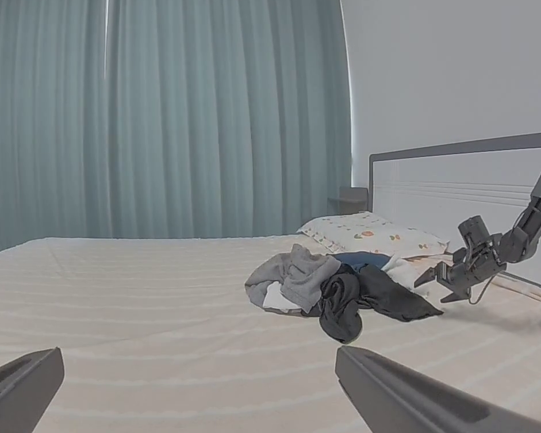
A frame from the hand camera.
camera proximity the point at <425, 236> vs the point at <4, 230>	The point at <425, 236>
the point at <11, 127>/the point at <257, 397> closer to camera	The point at <257, 397>
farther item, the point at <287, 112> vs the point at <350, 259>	The point at <287, 112>
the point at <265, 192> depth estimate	200 centimeters
